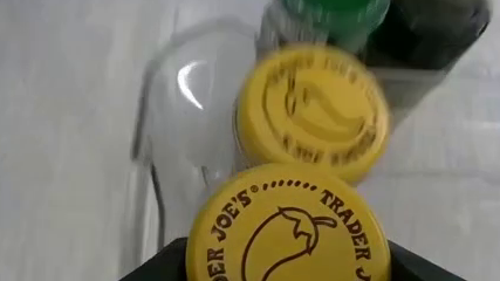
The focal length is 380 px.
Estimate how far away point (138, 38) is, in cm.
25.8
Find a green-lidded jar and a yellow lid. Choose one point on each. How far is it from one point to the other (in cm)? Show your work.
Green-lidded jar: at (328, 14), depth ≈ 13.9 cm
Yellow lid: at (289, 248), depth ≈ 8.8 cm
Offset across the image ≈ 8.1 cm
Depth offset = 13.9 - 8.8 = 5.1 cm
Distance = √(offset across the image² + depth offset²) = √(8.1² + 5.1²) = 9.6 cm
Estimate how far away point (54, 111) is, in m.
0.232
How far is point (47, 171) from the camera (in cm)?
21.9
